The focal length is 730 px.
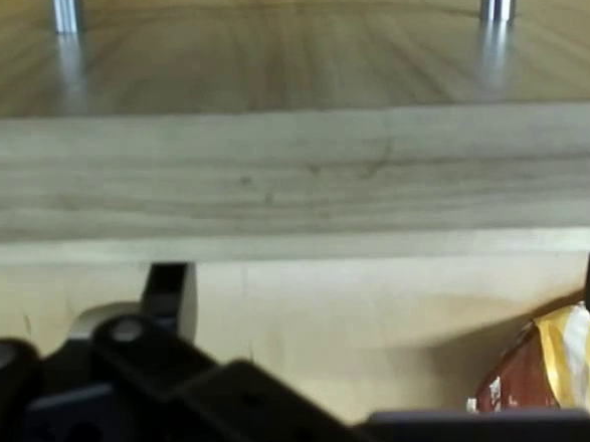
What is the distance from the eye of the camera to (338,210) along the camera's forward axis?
0.361ft

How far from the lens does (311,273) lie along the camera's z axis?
23.7cm

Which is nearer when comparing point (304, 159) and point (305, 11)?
point (304, 159)

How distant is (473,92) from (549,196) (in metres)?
0.019

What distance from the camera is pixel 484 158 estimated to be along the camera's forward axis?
0.108 m

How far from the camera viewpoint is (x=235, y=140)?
105mm

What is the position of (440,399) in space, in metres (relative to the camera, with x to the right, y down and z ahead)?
(0.049, 0.061, 0.259)

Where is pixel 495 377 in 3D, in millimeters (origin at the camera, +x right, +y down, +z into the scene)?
(64, 50, 246)

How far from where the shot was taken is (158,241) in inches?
4.36

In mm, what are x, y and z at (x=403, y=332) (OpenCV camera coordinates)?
(35, 36, 247)

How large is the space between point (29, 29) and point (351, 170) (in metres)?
0.105

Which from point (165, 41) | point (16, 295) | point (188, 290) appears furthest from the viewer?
point (16, 295)

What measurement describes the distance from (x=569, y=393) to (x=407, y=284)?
0.197 ft

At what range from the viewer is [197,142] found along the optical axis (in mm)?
105

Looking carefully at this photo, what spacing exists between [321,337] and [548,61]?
0.139 m

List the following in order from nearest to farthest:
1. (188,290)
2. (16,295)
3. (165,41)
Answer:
1. (188,290)
2. (165,41)
3. (16,295)

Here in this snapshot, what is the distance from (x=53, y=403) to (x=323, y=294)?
14.4 cm

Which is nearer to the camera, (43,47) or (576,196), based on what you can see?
(576,196)

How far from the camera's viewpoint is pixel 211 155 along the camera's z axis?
0.347 ft

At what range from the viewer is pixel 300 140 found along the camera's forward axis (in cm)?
10.6

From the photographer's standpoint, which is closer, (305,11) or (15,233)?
(15,233)

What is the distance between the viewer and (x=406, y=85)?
0.385 ft
